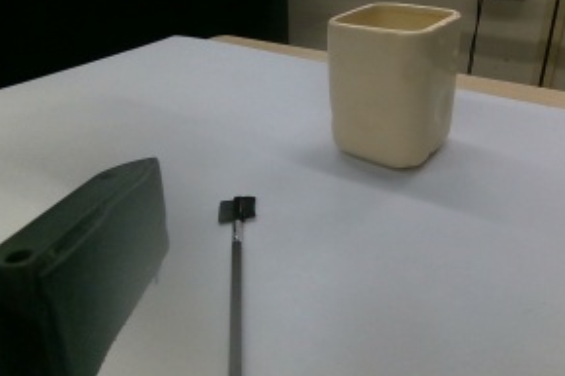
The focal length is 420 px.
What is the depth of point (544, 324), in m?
0.21
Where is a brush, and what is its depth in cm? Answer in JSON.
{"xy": [236, 281], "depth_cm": 23.8}
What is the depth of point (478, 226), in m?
0.27
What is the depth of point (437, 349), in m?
0.20
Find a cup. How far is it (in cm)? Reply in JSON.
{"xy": [392, 86], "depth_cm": 29.3}
